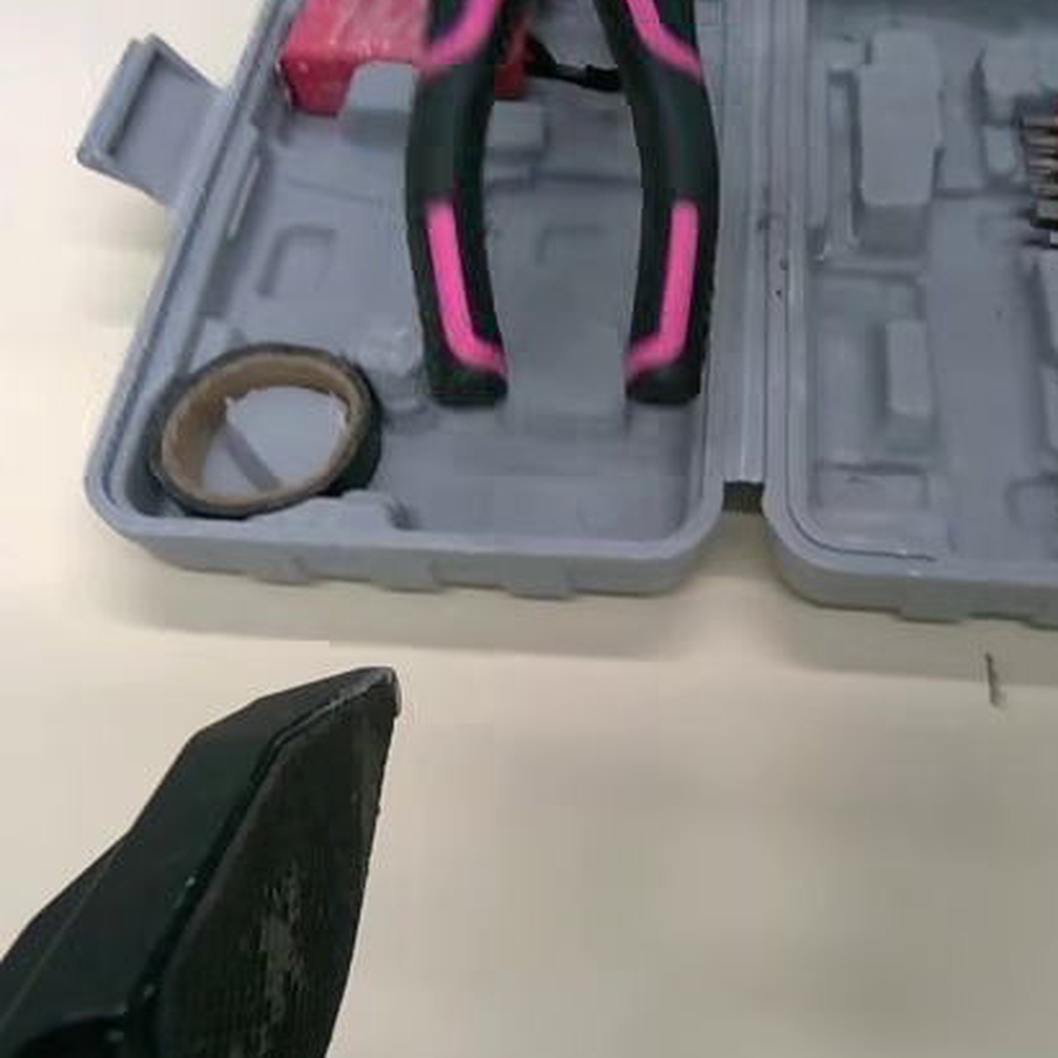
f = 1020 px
[request] How far should the jaws open to grab the black tape roll at (199, 400)?
[reply] 4.4 cm
[request] What is the depth value of the pliers?
[reply] 17.0 cm
[request] Determine the distance from the black tape roll at (199, 400) to the pliers at (649, 27).
[reply] 11.2 cm
